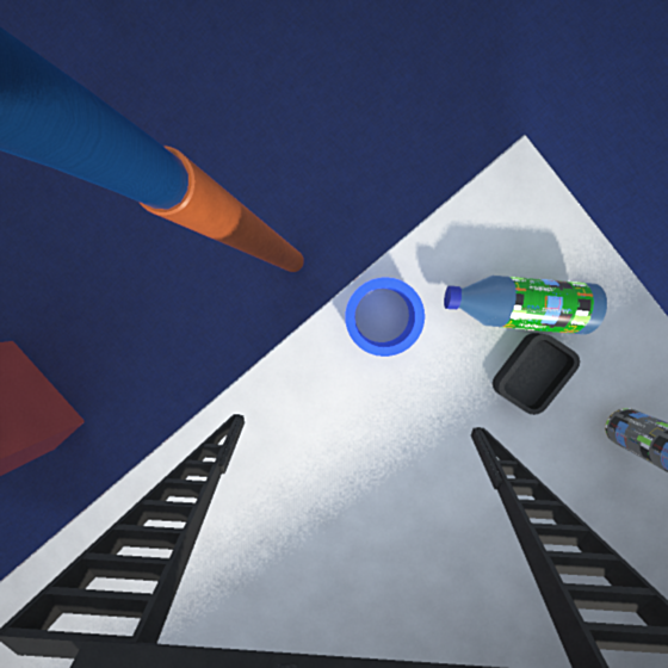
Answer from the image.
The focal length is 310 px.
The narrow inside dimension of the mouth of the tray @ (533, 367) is 6 centimeters.
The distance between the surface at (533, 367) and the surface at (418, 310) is 19 centimeters.
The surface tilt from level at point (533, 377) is 0°.
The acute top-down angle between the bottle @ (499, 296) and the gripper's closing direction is 2°.
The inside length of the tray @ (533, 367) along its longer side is 9 centimeters.
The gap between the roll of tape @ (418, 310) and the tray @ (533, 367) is 13 centimeters.
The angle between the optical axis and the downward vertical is 7°.
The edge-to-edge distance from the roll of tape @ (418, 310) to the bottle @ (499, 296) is 3 centimeters.
